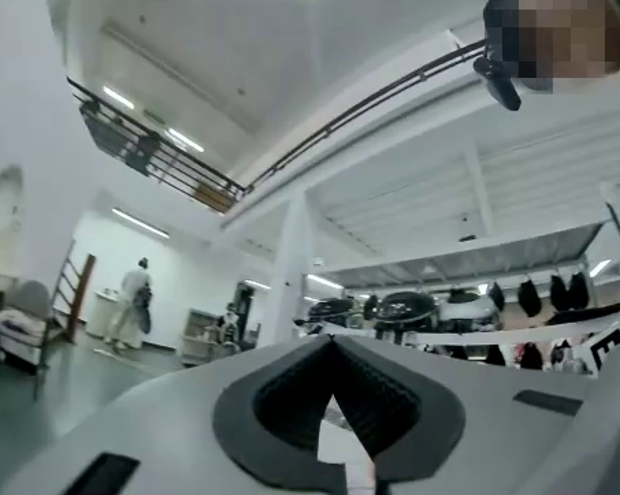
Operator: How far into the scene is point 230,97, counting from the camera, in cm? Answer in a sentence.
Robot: The camera sees point 230,97 at a depth of 432.7cm.
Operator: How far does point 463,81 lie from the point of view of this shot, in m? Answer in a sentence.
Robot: Point 463,81 appears at a camera distance of 0.907m.
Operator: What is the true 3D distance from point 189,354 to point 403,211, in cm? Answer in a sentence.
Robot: The straight-line distance between point 189,354 and point 403,211 is 524.1cm.
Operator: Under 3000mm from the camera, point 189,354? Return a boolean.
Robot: False
